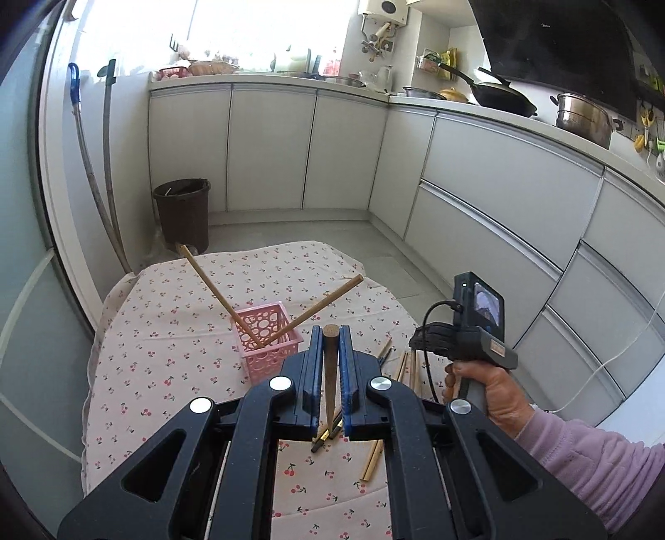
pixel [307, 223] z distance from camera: 5 feet
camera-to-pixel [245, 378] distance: 1 foot
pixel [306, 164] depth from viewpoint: 4 feet
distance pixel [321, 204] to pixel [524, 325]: 4 feet
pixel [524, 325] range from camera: 2 feet
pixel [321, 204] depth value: 5 feet
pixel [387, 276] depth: 4 feet
